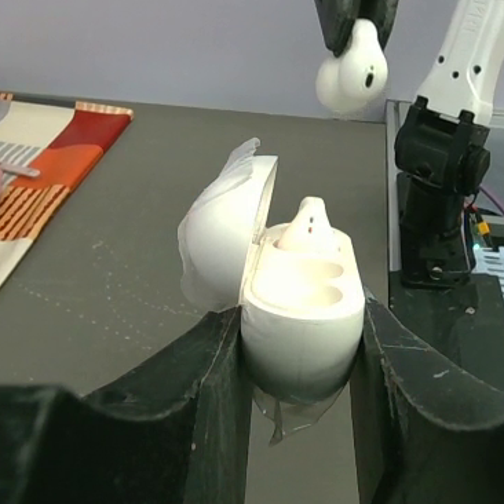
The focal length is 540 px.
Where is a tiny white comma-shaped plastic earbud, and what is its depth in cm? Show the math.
Pixel: (350, 69)
Opposite edges: (327, 109), (379, 45)
Span in the image = √((379 - 327)² + (109 - 45)²) = 82 px
True span ≈ 2.1 cm
Distance = focal length × true span / span in the image = 540 × 2.1 / 82 = 13.8 cm
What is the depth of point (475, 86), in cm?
48.5
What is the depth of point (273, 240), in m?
0.129
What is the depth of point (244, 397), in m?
0.132
